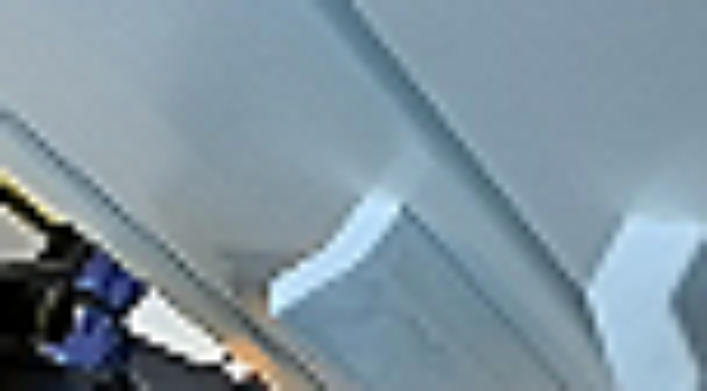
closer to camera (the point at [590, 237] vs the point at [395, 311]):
the point at [590, 237]
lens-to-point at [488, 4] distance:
0.10m
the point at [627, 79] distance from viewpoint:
0.09m
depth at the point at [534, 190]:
0.12m
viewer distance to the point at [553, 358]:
0.17m
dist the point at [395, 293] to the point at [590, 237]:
0.05m
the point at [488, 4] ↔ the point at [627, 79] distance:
0.02m
